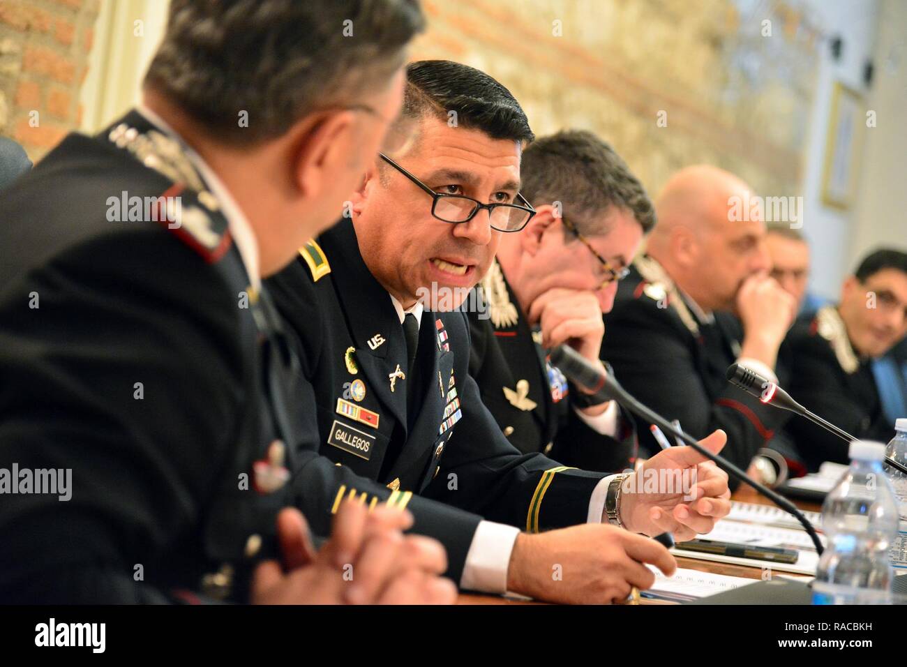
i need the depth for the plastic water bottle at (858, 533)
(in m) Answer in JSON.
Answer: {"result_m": 1.55}
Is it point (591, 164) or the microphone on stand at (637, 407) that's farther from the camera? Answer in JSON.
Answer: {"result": "point (591, 164)"}
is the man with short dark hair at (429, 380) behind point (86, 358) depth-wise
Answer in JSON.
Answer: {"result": true}
